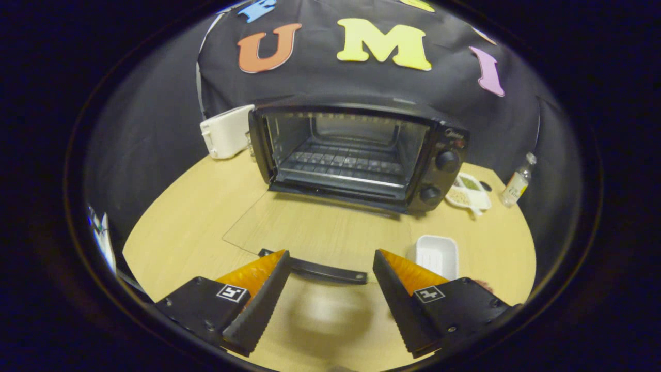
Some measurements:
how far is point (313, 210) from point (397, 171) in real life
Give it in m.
0.195
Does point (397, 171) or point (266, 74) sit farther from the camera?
point (266, 74)
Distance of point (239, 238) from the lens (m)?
0.245
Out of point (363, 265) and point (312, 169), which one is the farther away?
point (312, 169)
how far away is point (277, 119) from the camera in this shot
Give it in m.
0.266
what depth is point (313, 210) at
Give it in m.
0.313
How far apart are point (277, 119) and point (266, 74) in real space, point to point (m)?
0.472
